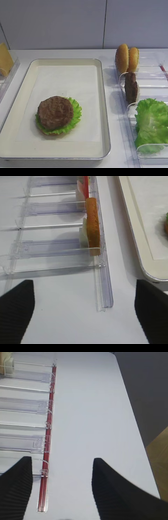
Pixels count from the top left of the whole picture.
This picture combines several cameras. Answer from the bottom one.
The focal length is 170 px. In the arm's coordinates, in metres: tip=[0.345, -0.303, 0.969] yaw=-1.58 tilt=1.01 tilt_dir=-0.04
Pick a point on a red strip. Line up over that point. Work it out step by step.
Red strip: at (48, 457)
Going straight down, the gripper lands at: (58, 514)
Gap right in the picture ~ -0.021 m
Gap up in the picture ~ 0.097 m
Picture right, in the arm's axes = (cos(yaw), sin(yaw)) = (cos(-1.58), sin(-1.58)) = (-0.009, -1.000)
Picture up, in the arm's axes = (-sin(yaw), cos(yaw)) = (1.000, -0.009)
Move = gap right * picture right + gap up * picture up = -0.021 * (-0.009, -1.000) + 0.097 * (1.000, -0.009) = (0.097, 0.020) m
Target = tip + move = (0.345, -0.303) + (0.097, 0.020) = (0.442, -0.283) m
Length of the move = sqrt(0.097**2 + 0.020**2) = 0.099 m
Lined up already (within 0.02 m)? 0.099 >= 0.02, so no
